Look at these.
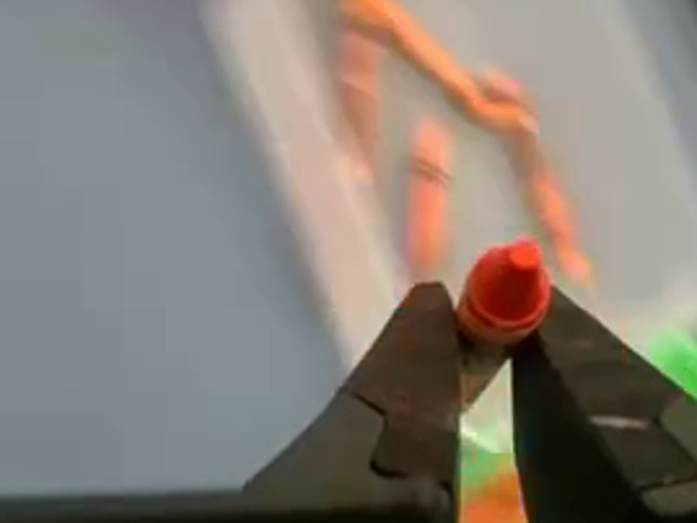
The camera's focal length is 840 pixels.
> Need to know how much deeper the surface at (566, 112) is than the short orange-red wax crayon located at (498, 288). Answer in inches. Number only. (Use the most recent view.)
9.5
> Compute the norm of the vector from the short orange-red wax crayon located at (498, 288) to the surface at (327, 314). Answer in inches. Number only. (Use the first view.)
8.2
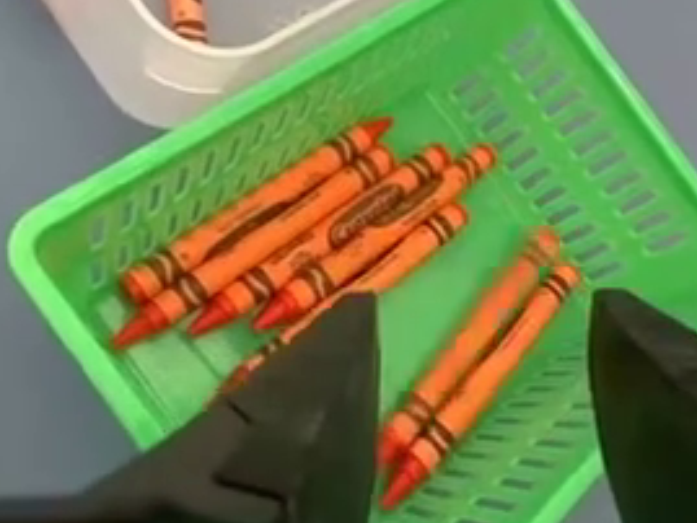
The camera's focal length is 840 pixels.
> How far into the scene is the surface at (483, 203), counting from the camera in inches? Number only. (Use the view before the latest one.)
13.0
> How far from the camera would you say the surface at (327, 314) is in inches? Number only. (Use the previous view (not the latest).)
11.7
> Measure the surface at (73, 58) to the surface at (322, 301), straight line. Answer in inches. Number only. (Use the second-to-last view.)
4.5
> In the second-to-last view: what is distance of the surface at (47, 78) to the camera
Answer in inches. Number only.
10.7
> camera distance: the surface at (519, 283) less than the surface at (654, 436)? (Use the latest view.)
nope
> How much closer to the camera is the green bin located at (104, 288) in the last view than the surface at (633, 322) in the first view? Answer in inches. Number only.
4.1
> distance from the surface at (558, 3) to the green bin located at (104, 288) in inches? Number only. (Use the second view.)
5.4
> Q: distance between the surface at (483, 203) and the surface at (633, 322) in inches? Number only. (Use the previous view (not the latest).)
2.9
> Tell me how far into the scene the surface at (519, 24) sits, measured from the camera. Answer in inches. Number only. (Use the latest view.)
9.0
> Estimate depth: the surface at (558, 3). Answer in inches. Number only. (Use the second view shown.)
8.6
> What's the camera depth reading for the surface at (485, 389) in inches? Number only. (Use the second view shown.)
9.4
